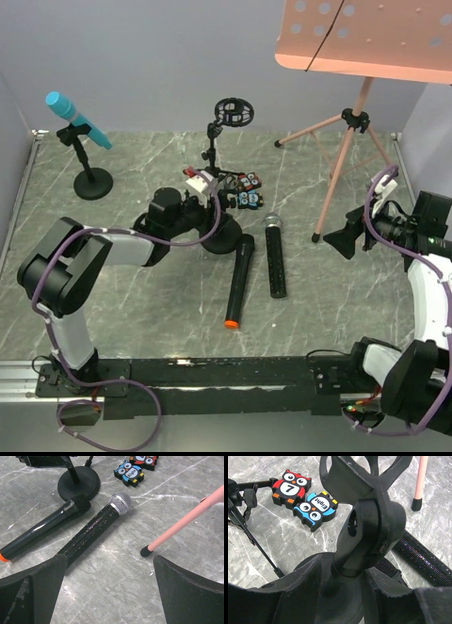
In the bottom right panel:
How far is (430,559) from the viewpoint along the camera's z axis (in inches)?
9.16

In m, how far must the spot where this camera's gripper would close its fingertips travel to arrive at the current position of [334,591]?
0.056

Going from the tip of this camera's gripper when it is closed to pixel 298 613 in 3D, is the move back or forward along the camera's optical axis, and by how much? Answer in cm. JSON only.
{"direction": "back", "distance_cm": 6.6}

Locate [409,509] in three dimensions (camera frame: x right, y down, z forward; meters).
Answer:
(0.152, -0.066, 0.320)

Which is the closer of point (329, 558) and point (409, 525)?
point (329, 558)

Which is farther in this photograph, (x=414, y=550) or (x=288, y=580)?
(x=414, y=550)

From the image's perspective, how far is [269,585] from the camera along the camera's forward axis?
0.080 meters

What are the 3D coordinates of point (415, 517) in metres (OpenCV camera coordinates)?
(0.161, -0.047, 0.313)

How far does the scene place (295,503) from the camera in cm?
25.8

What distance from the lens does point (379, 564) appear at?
204mm

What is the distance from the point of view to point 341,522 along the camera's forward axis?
27.4 centimetres

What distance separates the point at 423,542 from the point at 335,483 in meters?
0.273

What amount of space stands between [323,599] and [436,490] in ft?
1.225

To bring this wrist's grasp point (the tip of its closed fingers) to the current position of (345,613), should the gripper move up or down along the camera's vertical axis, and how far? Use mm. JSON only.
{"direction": "down", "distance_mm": 78}

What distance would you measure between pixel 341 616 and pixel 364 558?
15.6cm

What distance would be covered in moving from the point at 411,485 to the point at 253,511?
0.341 m

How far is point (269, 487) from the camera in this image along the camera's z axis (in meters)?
0.275

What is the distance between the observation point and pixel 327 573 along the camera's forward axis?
21.1 centimetres

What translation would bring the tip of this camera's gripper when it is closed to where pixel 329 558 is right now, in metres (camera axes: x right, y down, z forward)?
(-0.016, 0.008, 0.075)

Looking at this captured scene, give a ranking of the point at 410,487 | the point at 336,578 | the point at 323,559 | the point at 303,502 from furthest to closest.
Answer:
the point at 410,487 > the point at 303,502 > the point at 323,559 > the point at 336,578

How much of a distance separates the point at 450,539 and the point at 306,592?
330 millimetres

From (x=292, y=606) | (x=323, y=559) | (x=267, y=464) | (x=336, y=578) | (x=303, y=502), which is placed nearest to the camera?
(x=292, y=606)

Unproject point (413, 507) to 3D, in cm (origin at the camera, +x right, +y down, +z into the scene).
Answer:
(15.7, -7.0, 31.3)

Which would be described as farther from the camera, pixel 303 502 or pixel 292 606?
pixel 303 502

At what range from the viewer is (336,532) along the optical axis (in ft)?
0.862

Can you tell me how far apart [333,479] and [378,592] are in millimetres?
59

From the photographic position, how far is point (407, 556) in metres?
0.237
